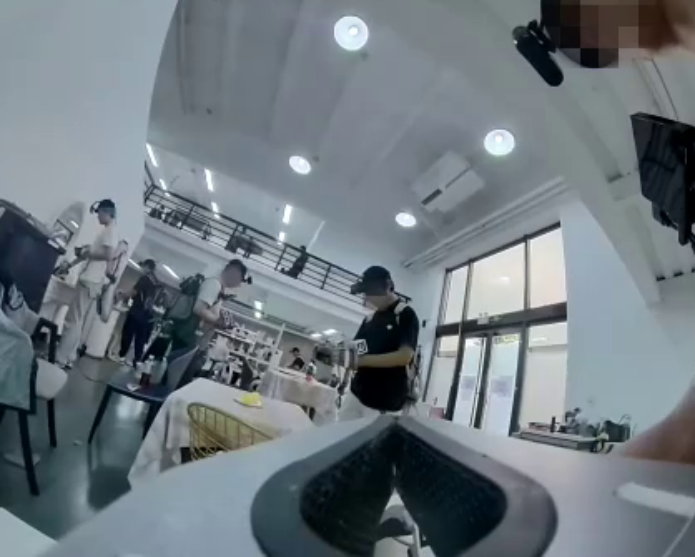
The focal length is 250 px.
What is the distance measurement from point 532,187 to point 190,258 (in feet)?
24.768

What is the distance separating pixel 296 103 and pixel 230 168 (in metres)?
2.915

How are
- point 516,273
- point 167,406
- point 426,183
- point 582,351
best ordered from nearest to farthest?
point 167,406 → point 582,351 → point 516,273 → point 426,183

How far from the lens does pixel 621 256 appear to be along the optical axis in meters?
1.460

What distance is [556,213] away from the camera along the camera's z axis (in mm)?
3810

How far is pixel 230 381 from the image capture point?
16.068 ft

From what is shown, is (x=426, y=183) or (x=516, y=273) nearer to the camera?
(x=516, y=273)

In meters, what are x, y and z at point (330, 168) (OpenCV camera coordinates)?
(-0.468, -2.684, 5.979)

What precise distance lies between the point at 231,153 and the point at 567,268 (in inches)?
315.64

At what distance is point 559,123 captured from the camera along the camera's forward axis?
40.51 inches

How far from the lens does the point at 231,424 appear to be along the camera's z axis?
1.865ft

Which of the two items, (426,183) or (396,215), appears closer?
(426,183)

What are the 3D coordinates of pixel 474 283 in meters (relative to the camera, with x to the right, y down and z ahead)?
(2.962, 0.092, 5.395)

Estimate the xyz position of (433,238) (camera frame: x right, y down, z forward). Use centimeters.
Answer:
(236.5, -114.4, 671.0)

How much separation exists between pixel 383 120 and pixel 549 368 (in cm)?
542.7

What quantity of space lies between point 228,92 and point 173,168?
3.096 m

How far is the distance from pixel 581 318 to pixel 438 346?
133.28 inches

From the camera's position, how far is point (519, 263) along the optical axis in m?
4.415

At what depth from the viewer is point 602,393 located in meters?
1.944

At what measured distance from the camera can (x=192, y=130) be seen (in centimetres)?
593.0

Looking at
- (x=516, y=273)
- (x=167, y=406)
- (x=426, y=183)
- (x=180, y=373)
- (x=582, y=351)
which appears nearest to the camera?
(x=167, y=406)

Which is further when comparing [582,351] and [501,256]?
[501,256]

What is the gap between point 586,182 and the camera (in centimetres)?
118.4
